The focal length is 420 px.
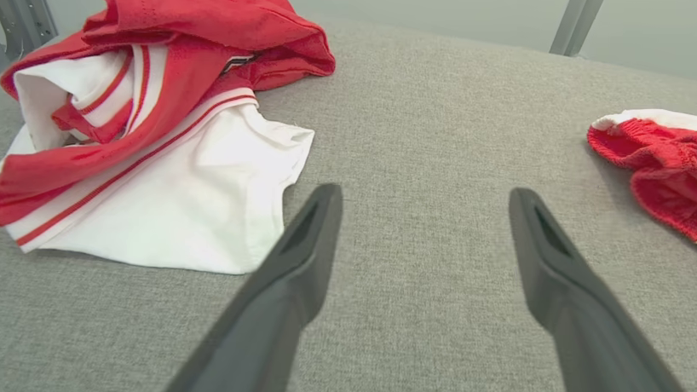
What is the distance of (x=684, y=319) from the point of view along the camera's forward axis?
194 millimetres

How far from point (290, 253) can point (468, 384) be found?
0.437 ft

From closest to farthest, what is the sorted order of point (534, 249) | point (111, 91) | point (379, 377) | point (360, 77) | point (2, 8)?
point (534, 249) < point (379, 377) < point (111, 91) < point (360, 77) < point (2, 8)

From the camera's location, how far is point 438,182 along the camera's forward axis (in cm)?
25.0

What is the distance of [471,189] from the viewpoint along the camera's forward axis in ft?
0.81

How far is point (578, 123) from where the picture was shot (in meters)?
0.30

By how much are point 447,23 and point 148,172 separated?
59.3cm

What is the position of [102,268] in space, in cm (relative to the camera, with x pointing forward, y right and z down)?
(20.8, -11.3, 3.4)

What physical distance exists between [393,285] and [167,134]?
0.527 ft

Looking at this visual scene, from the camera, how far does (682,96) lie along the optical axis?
36.9cm

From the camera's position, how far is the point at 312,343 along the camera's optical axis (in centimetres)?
18.8

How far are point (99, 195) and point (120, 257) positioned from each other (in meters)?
0.04

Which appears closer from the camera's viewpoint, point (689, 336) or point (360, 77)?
point (689, 336)

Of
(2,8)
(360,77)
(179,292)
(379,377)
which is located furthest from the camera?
(2,8)

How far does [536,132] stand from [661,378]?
10.42 inches

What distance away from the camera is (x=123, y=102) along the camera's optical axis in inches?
9.08

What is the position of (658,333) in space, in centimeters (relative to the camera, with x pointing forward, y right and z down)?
(18.9, 15.6, 7.0)

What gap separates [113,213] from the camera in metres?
0.22

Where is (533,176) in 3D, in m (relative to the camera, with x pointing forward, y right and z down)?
(0.257, 0.121, -0.012)

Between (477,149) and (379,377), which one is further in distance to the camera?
(477,149)

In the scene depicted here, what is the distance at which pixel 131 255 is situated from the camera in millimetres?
210

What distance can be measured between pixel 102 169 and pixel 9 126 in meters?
0.12

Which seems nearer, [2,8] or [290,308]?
[290,308]
